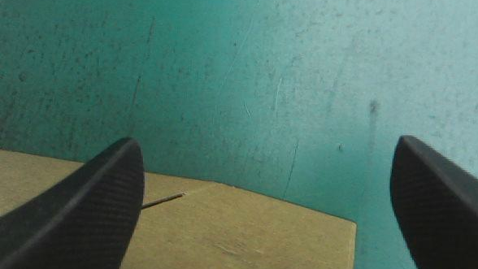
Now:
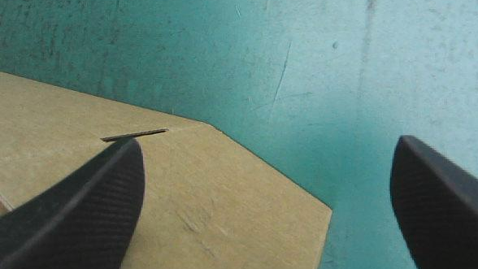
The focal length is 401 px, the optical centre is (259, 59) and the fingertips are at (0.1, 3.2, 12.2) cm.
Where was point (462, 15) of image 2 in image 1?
[461, 123]
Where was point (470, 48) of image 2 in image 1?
[470, 155]
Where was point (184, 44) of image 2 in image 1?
[196, 140]
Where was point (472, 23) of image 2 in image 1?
[471, 131]
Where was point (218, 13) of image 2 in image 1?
[228, 111]
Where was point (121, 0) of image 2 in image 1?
[137, 96]
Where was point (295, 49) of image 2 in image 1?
[302, 149]
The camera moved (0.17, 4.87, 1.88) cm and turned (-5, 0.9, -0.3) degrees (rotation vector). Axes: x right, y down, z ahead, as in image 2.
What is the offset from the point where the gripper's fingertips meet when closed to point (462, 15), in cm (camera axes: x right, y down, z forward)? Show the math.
Same point in image 1: (461, 123)
Lens distortion: small
Corrected for the turn = (461, 123) rotated by (5, -0.9, 0.3) degrees = (451, 88)
Shift in y = 88 − 15 = 73 px
Pixels from centre = 88 − 59 = 29 px
Depth = (focal length × move down − pixels from centre × move ahead) ÷ shift = (401 × 4.87 − 29 × 1.88) ÷ 73 = (1952.87 − 54.52) ÷ 73 = 1898.35 ÷ 73 = 26.0 cm
Right of the camera = (x − centre x) × depth ÷ focal length = (462 − 259) × 26.0 ÷ 401 = 13.2 cm
Down from the camera = (y − centre y) × depth ÷ focal length = (15 − 59) × 26.0 ÷ 401 = -2.9 cm
From the fingertips = (right, down, depth) − fingertips = (13.2, -2.9, 26.0) − (0.1, 3.2, 12.2) = (13.1, -6.1, 13.8) cm
Would the fingertips close on that exact spot? no
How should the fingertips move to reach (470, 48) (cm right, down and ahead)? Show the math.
Same point in image 1: (470, 155)
Lens distortion: small
Corrected for the turn = (470, 155) rotated by (5, -0.9, 0.3) degrees = (458, 119)
Shift in y = 119 − 48 = 71 px
Pixels from centre = 119 − 59 = 60 px
Depth = (focal length × move down − pixels from centre × move ahead) ÷ shift = (401 × 4.87 − 60 × 1.88) ÷ 71 = (1952.87 − 112.8) ÷ 71 = 1840.07 ÷ 71 = 25.9 cm
Right of the camera = (x − centre x) × depth ÷ focal length = (470 − 259) × 25.9 ÷ 401 = 13.6 cm
Down from the camera = (y − centre y) × depth ÷ focal length = (48 − 59) × 25.9 ÷ 401 = -0.7 cm
From the fingertips = (right, down, depth) − fingertips = (13.6, -0.7, 25.9) − (0.1, 3.2, 12.2) = (13.5, -3.9, 13.7) cm
Would the fingertips close on that exact spot? no
